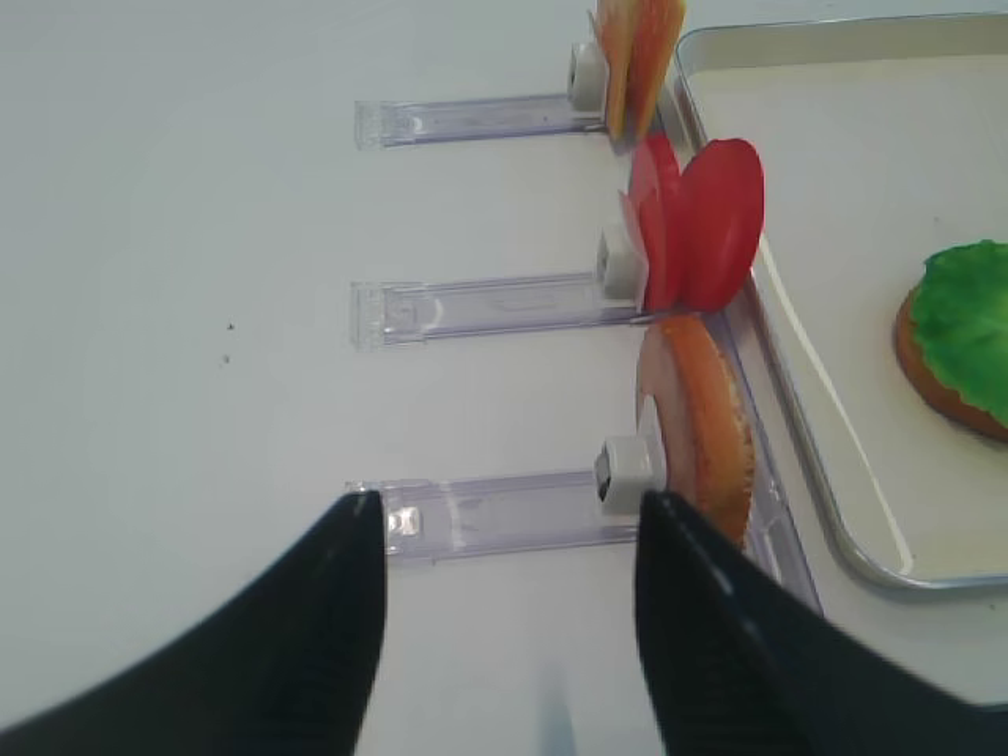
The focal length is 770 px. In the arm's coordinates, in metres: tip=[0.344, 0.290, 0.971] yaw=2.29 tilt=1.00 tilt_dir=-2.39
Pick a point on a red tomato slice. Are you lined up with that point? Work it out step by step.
Red tomato slice: at (722, 180)
Where the gripper would land if lowered vertically: (535, 742)
Gap right in the image ≈ 0.090 m
Gap up in the image ≈ 0.208 m
Image right, in the arm's axes = (cos(yaw), sin(yaw)) = (cos(2.29), sin(2.29)) = (-0.659, 0.752)
Image up, in the arm's axes = (-sin(yaw), cos(yaw)) = (-0.752, -0.659)
Move = gap right × image right + gap up × image up = 0.090 × (-0.659, 0.752) + 0.208 × (-0.752, -0.659) = (-0.216, -0.069) m
Target = tip + move = (0.344, 0.290) + (-0.216, -0.069) = (0.128, 0.221) m
Distance to move = √((-0.216)² + (-0.069)²) = 0.227 m
Lined up (within 0.02 m)? 0.227 ≥ 0.02, so no
